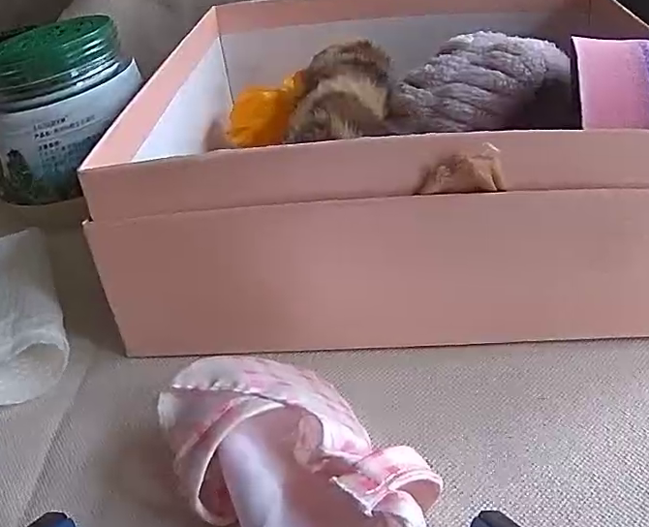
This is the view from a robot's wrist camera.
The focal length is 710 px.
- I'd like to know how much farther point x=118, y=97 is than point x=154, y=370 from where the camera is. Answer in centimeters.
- 7.8 cm farther.
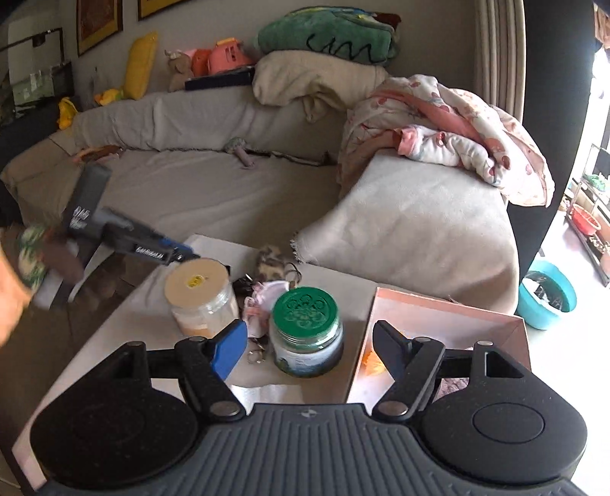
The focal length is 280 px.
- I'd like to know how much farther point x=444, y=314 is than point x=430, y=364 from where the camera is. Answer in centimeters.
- 23.3 cm farther.
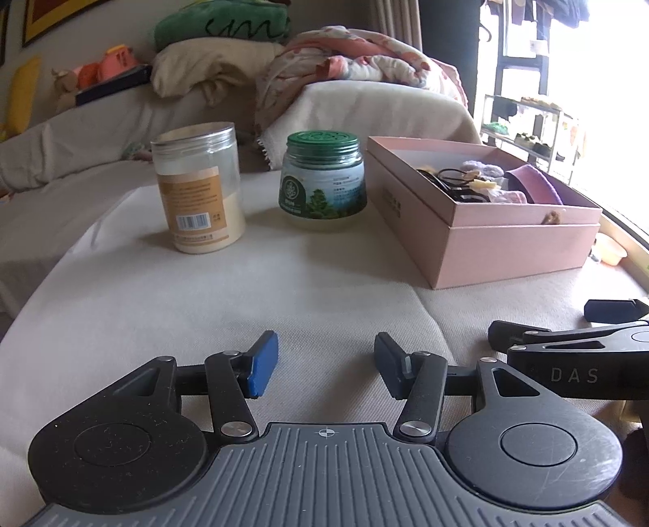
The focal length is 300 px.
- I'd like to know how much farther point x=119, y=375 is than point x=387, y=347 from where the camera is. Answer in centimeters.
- 2.3 cm farther.
